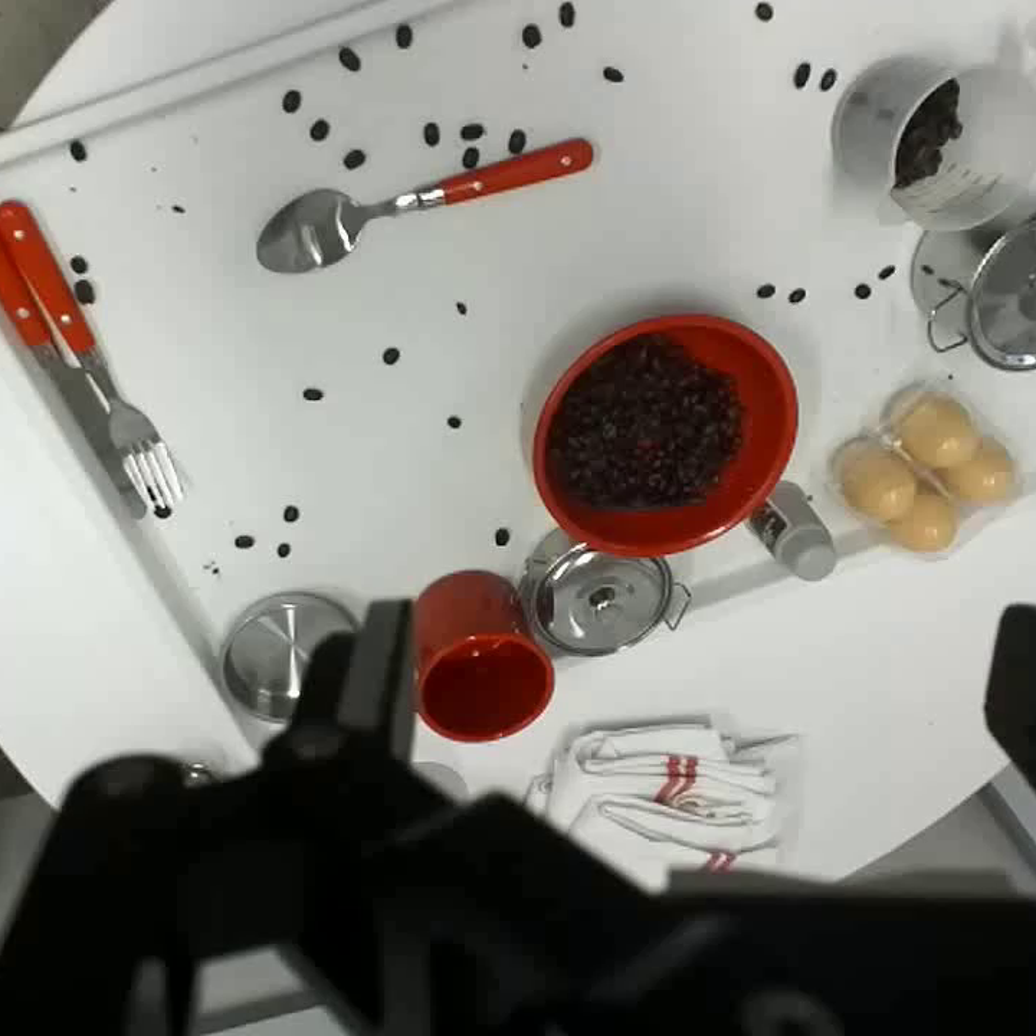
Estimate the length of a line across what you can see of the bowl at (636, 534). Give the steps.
Actual size: about 16.3 cm
Edge pixels: (535, 435), (794, 435)
Size in the image = 794 - 535 = 259 px
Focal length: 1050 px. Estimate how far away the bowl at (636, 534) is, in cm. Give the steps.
Depth = focal length * actual size / size in the image = 1050 * 16.3 / 259 = 66.1 cm
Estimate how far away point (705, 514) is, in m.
0.714
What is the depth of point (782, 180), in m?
0.622
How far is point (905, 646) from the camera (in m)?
0.857
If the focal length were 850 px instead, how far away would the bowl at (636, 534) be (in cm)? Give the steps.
Depth = focal length * actual size / size in the image = 850 * 16.3 / 259 = 53.5 cm
